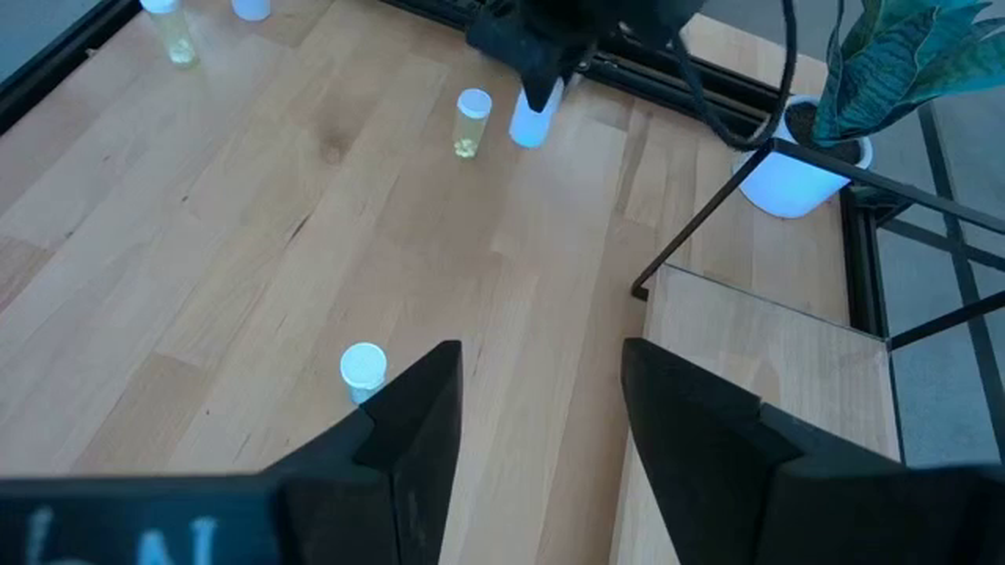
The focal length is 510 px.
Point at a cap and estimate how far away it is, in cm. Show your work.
Position in the image: (365, 360)
Endpoints: (341, 365), (387, 365)
Apparent size = 387 - 341 = 46 px
Real size: about 2.6 cm
Distance from the camera = focal length * real size / apparent size = 510 * 2.6 / 46 = 28.8 cm
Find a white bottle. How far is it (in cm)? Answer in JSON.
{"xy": [182, 55], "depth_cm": 44.2}
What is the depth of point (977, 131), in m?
2.39
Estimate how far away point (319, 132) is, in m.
0.44
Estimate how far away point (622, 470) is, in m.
0.32
